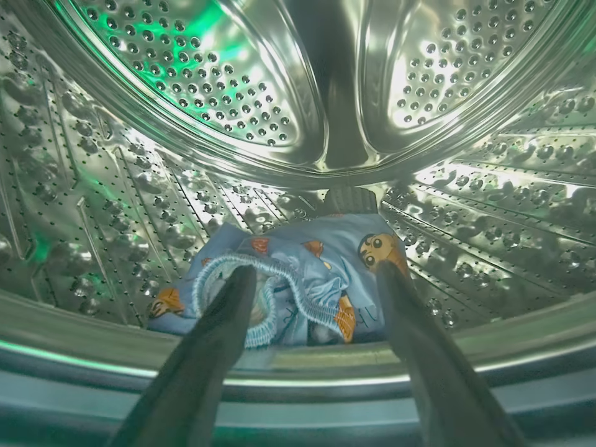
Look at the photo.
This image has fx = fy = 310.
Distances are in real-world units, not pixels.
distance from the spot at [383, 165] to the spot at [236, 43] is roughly 18.6 cm
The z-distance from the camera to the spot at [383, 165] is 32.4 cm.
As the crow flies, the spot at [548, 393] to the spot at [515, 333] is 3.0 cm.
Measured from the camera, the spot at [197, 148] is 32.1 cm away.
